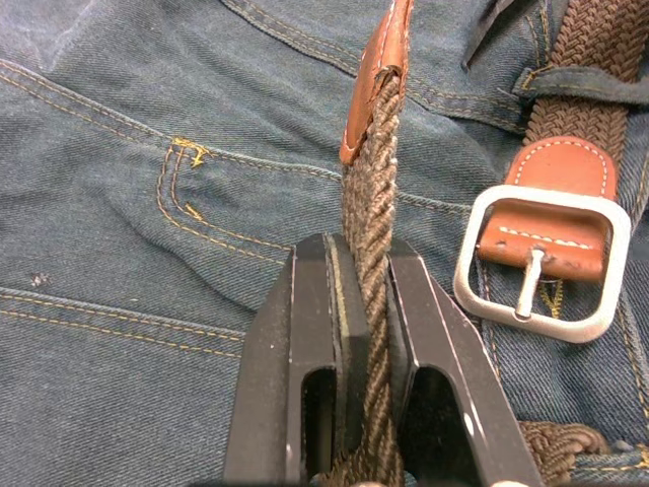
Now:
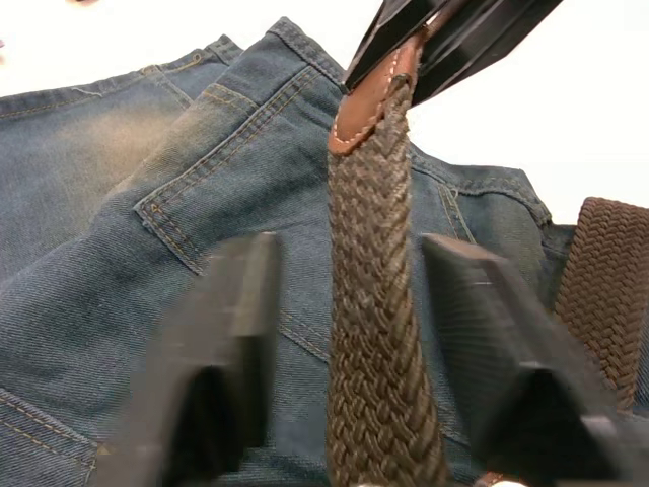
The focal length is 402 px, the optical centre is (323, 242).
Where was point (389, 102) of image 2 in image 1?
moved
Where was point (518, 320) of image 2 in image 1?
on the gripper
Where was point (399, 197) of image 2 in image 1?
moved
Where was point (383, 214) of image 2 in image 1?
moved
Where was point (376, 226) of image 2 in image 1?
moved
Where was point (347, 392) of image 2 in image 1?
on the gripper
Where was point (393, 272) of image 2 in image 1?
moved
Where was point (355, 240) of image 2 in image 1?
moved
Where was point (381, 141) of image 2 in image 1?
moved
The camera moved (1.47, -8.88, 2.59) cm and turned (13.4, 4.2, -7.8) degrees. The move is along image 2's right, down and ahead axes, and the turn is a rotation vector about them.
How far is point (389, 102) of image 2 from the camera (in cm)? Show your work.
Match in image 1: it moved, so can't triangulate
Estimated depth ≈ 9.6 cm
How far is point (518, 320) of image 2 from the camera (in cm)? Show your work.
Match in image 1: it moves with the camera, so can't triangulate
Estimated depth ≈ 6.4 cm
